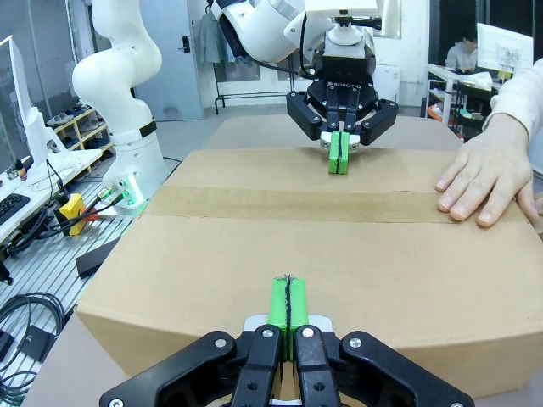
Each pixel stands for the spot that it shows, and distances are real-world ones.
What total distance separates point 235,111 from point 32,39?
2718 millimetres

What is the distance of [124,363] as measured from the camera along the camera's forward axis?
0.20m

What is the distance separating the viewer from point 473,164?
0.24 meters

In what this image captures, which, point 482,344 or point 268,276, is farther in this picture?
point 268,276

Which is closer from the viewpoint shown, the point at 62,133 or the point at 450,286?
the point at 450,286

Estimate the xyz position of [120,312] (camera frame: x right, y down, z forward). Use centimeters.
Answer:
(-9.4, 6.3, 16.8)

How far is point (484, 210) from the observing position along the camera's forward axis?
0.20m

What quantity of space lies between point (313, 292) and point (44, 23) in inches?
146.75

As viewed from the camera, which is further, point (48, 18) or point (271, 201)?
point (48, 18)

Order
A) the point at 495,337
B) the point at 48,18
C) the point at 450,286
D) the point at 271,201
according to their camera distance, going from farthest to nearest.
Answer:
the point at 48,18 > the point at 271,201 > the point at 450,286 > the point at 495,337

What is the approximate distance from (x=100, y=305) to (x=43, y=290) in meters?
0.52

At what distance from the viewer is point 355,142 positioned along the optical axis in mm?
288

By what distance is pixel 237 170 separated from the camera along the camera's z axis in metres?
0.31

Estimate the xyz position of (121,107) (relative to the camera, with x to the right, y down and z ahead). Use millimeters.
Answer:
(-327, -225, 588)

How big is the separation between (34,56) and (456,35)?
4.76 m

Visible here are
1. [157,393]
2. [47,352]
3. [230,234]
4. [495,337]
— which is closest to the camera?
[157,393]

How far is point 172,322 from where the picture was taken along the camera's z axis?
161 millimetres

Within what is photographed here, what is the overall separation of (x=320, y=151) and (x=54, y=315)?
0.51 meters

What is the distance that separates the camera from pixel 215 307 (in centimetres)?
17.0

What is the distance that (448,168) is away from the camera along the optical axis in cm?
25.8

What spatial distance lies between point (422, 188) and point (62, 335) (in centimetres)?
39.7

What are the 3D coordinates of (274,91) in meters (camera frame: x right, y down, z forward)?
(0.028, -1.613, 3.948)

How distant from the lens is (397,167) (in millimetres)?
291
